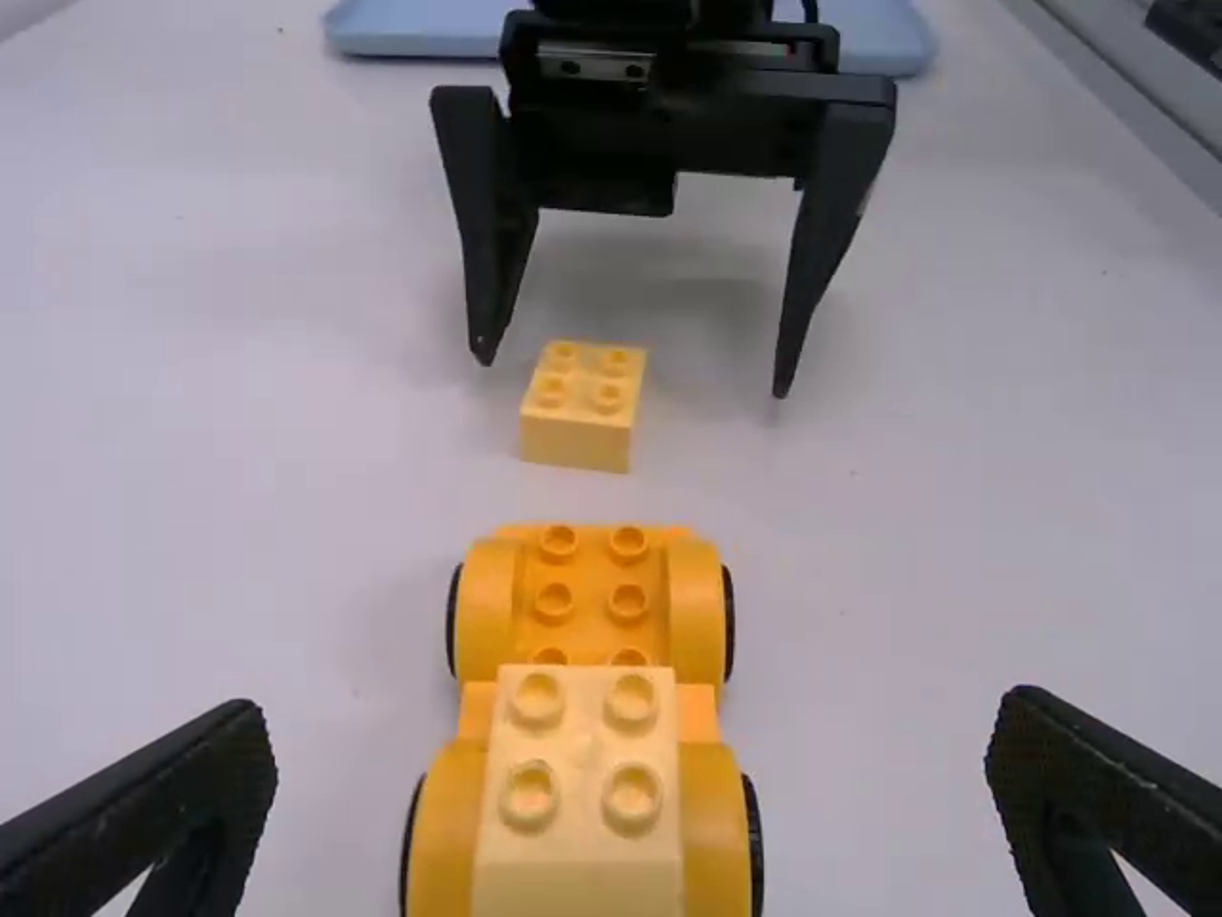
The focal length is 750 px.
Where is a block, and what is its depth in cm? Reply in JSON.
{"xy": [579, 405], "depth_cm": 21.3}
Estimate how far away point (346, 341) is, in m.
0.259
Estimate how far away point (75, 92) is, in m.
0.405
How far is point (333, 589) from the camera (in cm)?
18.9
